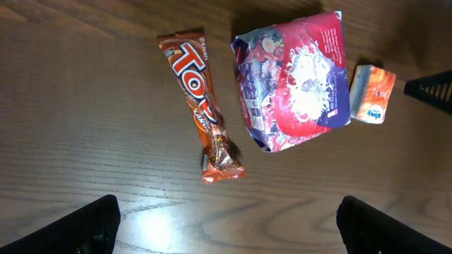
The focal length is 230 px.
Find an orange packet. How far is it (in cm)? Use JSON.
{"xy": [182, 46], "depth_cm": 23.4}
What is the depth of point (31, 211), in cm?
23.9
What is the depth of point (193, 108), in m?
0.247
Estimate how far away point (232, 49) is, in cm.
26.3
